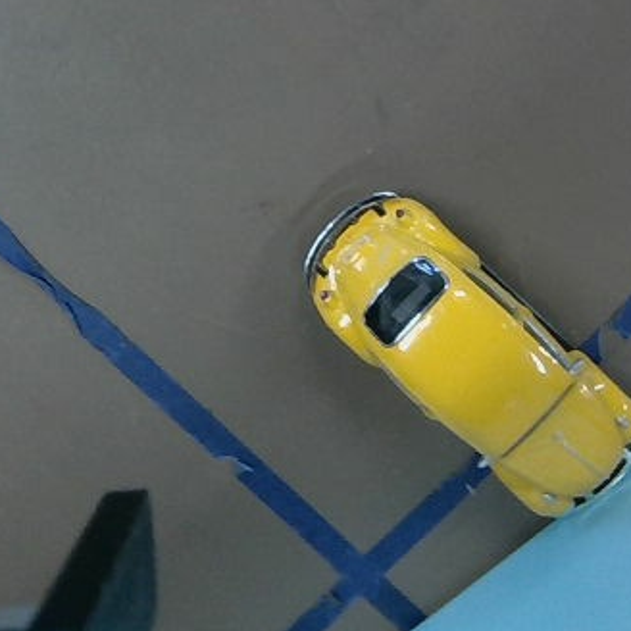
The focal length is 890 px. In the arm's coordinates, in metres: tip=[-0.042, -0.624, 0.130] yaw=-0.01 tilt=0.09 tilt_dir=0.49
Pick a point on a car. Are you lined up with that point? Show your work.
Car: at (406, 295)
Spot straight below the gripper: (365, 357)
Error right in the image ~ 0.012 m
Error up in the image ~ 0.019 m
Image right, in the arm's axes = (cos(yaw), sin(yaw)) = (cos(-0.01), sin(-0.01)) = (1.000, -0.010)
Image up, in the arm's axes = (-sin(yaw), cos(yaw)) = (0.010, 1.000)
Move = error right * image right + error up * image up = 0.012 * (1.000, -0.010) + 0.019 * (0.010, 1.000) = (0.012, 0.019) m
Target = tip + move = (-0.042, -0.624) + (0.012, 0.019) = (-0.030, -0.605) m
Distance to move = sqrt(0.012**2 + 0.019**2) = 0.022 m
Lined up (within 0.02 m)? 0.022 >= 0.02, so no
